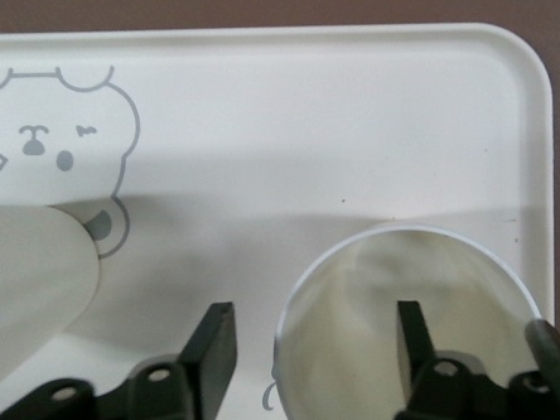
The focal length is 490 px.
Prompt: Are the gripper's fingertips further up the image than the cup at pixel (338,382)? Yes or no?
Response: yes

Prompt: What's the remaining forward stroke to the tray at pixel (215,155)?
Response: roughly 7 centimetres

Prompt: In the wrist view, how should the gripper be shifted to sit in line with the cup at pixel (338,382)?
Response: right by 1 centimetre, down by 3 centimetres

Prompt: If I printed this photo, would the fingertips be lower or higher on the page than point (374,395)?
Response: higher

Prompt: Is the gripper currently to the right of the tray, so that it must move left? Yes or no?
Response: yes

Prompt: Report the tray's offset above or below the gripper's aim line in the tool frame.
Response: up by 5 centimetres

